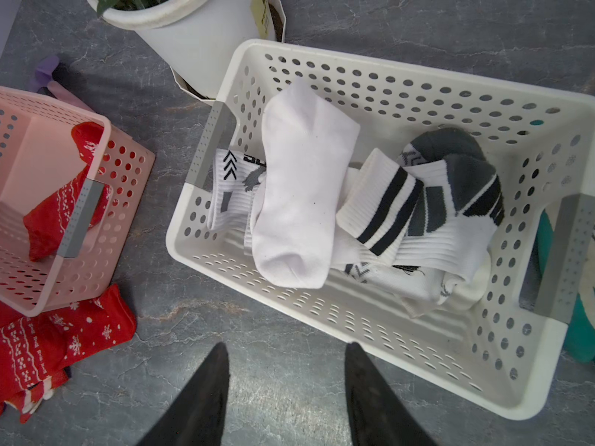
<question>I'd like the distance from the camera to the white socks located at [296, 201].
a) 0.217 m
b) 0.411 m</question>
<answer>a) 0.217 m</answer>
<question>Tell me by how much the spot at [254, 189] is farther from the camera than the spot at [491, 174].
a) 0.063 m
b) 0.043 m</question>
<answer>a) 0.063 m</answer>
<question>Checking: how far is the white plant pot located at [195, 42] from my camera right now?
a) 0.220 m
b) 0.858 m
c) 0.435 m
d) 0.111 m</question>
<answer>a) 0.220 m</answer>
<question>The spot at [564, 362] is how far from the camera?
a) 0.393 m
b) 0.664 m
c) 1.121 m
d) 0.233 m</question>
<answer>d) 0.233 m</answer>
<question>How far away from the viewer does the spot at [579, 160] sit?
a) 0.181 m
b) 0.371 m
c) 0.759 m</question>
<answer>a) 0.181 m</answer>
